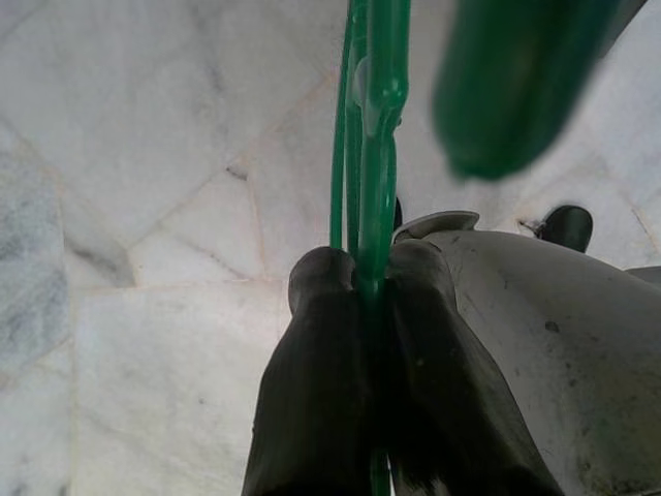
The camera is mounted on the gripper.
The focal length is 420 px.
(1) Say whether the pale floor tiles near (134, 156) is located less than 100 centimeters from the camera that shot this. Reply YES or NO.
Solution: YES.
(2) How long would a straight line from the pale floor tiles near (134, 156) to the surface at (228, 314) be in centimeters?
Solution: 27.9 centimeters.
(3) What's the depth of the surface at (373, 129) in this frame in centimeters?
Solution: 6.8 centimeters.
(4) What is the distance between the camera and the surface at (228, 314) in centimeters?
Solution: 65.9 centimeters.
